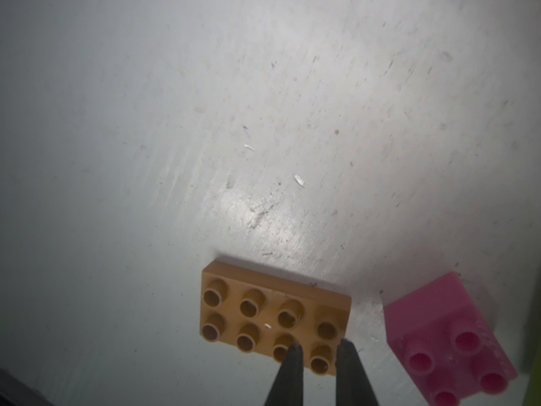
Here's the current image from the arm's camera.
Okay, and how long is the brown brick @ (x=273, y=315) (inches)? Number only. 2.4
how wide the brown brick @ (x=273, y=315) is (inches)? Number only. 1.3
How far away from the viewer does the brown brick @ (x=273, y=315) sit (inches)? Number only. 4.4
